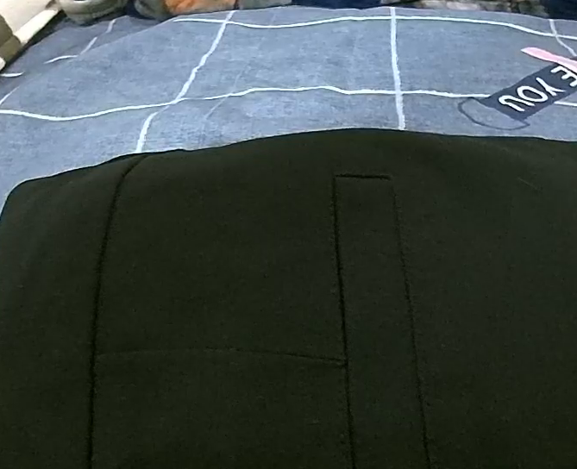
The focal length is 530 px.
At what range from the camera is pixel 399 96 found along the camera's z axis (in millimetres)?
279

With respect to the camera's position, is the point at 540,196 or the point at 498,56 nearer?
the point at 540,196

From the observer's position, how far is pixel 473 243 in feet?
0.478

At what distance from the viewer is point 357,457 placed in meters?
0.108

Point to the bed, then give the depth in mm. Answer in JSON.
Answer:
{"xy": [236, 73], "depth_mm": 319}

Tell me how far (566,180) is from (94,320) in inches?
6.17

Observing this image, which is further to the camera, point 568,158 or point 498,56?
point 498,56

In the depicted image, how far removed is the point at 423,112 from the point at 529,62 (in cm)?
11.0

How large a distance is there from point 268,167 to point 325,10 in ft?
0.920

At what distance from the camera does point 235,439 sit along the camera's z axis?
0.369 feet

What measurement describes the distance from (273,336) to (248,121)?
0.519 feet

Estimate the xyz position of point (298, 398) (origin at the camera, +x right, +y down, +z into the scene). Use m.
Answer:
(0.002, 0.038, 0.118)

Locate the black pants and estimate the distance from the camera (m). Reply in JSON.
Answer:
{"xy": [496, 373], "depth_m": 0.119}

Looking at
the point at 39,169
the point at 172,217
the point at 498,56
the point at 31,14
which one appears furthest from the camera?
the point at 31,14

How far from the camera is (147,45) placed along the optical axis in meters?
0.374

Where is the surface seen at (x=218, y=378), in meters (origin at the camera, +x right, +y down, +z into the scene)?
(-0.017, 0.034, 0.123)

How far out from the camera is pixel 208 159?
17.3 cm

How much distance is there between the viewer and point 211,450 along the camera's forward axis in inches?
4.37

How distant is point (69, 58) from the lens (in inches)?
15.95
